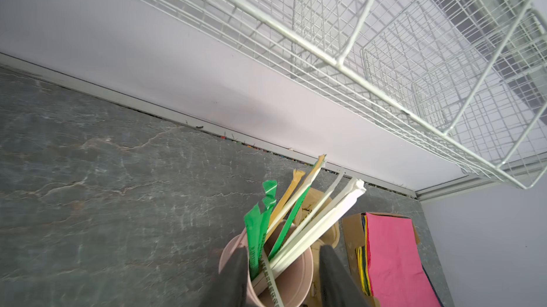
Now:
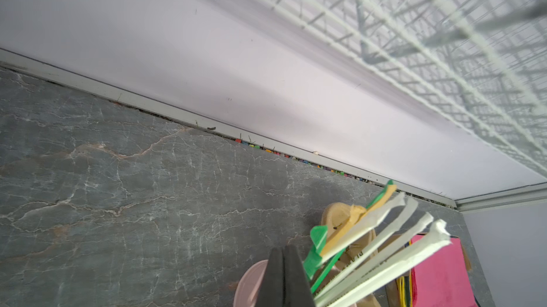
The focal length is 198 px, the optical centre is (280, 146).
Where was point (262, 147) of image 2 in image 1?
[243, 143]
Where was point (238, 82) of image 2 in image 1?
[222, 88]
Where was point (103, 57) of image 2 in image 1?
[109, 67]
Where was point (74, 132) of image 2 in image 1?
[85, 128]
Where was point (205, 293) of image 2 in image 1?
[196, 257]
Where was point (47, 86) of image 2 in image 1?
[60, 91]
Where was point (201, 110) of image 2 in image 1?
[190, 112]
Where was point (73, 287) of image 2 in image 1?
[89, 248]
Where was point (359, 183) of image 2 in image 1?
[328, 175]
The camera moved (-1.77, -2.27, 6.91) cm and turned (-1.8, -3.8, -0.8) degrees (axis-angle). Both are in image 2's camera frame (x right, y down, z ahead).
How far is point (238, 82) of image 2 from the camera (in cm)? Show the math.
In image 1: (222, 88)
Lens distortion: small
With the camera's turn undone = (222, 88) rotated by (1.8, 3.8, 0.8) degrees = (236, 82)
Parallax in x = 236 - 238 = -2 px, too small to triangulate
Depth by eye ≈ 28.6 cm
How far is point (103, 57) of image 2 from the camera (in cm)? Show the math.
In image 1: (109, 67)
Lens distortion: small
With the camera's turn undone = (109, 67) rotated by (1.8, 3.8, 0.8) degrees = (130, 62)
Parallax in x = 130 - 103 = 27 px
Pixels from centre = 130 - 280 = -150 px
Depth = (focal length · move right - pixels from centre · move ahead) / parallax = (198 · (-1.77) - (-150) · 6.91) / 27 = (-350.46 - (-1036.5)) / 27 = 686.04 / 27 = 25.4 cm
